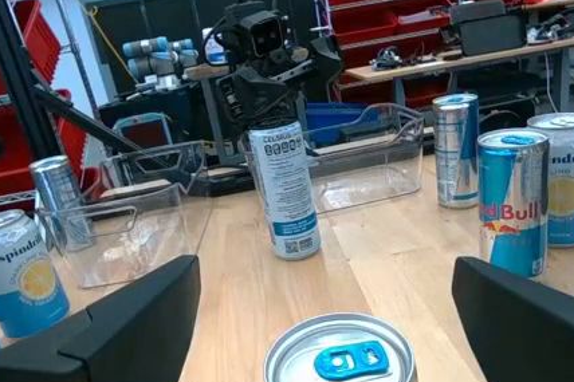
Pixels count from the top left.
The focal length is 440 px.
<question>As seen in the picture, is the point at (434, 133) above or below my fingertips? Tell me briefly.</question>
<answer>The point at (434, 133) appears above the fingertips in the picture.</answer>
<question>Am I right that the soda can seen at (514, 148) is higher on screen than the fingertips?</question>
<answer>Yes.</answer>
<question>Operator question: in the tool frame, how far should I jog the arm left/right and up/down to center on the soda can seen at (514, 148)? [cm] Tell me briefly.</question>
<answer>You'd move 16.0 centimeters right and 2.6 centimeters down.</answer>
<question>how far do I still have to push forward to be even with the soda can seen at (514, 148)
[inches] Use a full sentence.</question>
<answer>Along the gripper's pointing direction, the soda can seen at (514, 148) lies ahead of the fingertips by 8.8 inches.</answer>
